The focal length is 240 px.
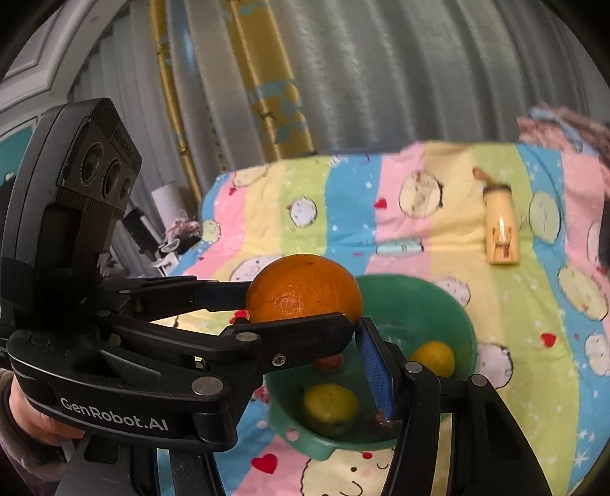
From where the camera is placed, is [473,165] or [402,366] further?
[473,165]

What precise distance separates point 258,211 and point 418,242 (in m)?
0.410

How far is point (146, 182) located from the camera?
50.31 inches

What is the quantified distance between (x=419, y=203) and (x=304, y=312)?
0.406 meters

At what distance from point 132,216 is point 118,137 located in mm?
1478

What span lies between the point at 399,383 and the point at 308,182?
1.732 ft

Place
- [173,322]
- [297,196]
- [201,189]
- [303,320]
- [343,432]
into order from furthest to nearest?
1. [201,189]
2. [297,196]
3. [173,322]
4. [343,432]
5. [303,320]

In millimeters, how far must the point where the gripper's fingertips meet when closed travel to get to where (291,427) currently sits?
96

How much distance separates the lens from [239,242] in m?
0.667

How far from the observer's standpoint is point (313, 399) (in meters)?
0.189

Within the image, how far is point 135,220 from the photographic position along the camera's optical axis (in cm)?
118.6

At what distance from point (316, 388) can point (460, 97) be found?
3.209 ft

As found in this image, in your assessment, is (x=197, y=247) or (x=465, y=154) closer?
(x=465, y=154)

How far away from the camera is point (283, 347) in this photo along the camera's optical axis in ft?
0.247

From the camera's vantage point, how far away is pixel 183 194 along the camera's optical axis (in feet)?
4.042

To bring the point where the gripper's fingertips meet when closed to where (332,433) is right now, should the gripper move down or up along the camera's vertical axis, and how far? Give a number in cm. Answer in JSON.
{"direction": "down", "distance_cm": 11.7}

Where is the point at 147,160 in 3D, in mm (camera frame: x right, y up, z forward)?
(-1004, 647, 1182)

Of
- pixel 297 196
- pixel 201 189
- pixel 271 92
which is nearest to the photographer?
pixel 297 196

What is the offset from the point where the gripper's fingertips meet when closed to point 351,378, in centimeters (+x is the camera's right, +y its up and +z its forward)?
(5.6, -10.1, 11.9)

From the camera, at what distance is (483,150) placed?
0.344 metres

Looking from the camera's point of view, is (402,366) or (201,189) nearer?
(402,366)

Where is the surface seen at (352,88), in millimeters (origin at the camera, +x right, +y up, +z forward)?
(184, 644, 696)

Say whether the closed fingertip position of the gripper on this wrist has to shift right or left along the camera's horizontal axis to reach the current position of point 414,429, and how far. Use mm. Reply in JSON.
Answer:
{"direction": "right", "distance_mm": 28}

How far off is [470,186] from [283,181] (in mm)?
440

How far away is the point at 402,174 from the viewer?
0.428 m

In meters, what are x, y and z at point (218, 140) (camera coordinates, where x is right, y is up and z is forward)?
(-0.408, 0.584, 0.983)

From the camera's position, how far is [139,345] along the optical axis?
63 mm
